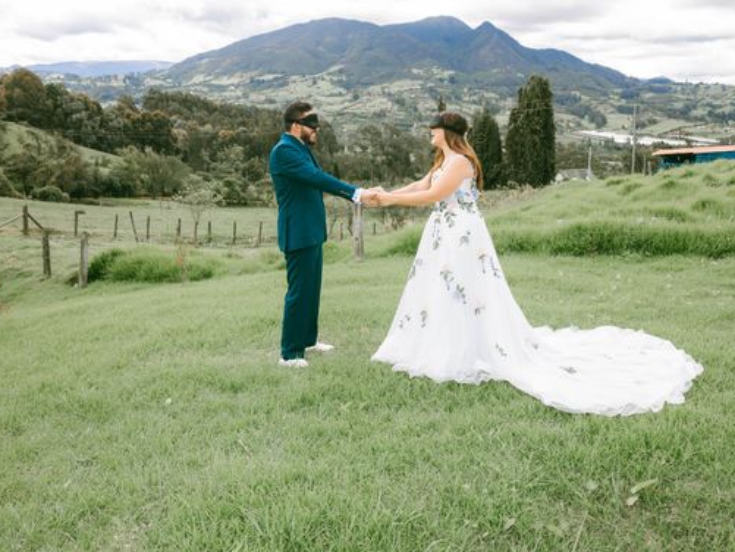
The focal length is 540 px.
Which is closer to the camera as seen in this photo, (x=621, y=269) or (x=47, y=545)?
(x=47, y=545)

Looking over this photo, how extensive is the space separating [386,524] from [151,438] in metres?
2.41

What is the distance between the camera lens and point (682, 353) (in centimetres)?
584

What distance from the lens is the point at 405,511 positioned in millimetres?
3572

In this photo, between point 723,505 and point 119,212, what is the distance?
194ft

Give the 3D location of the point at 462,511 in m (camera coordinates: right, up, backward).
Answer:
(0.63, -1.53, -3.59)

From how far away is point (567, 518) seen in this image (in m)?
3.49

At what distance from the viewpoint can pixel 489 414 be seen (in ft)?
15.9

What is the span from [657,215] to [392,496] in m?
15.1

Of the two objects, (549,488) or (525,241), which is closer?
(549,488)

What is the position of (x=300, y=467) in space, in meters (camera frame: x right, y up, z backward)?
(-0.49, -1.39, -4.06)

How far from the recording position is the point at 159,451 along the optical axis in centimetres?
461

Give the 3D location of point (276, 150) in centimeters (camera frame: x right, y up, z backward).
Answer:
(-101, 140, -603)

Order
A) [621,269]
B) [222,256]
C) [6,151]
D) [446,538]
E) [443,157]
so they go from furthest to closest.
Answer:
[6,151], [222,256], [621,269], [443,157], [446,538]

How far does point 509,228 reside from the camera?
51.2ft

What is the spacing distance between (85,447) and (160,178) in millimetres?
74228

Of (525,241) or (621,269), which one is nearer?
(621,269)

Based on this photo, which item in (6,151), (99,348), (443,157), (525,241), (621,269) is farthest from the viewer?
(6,151)

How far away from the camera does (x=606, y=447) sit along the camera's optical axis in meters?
4.05

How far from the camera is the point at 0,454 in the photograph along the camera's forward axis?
4.81 meters

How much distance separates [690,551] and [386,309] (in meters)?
5.94

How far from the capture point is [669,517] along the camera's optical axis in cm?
346

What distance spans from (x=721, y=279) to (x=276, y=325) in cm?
856
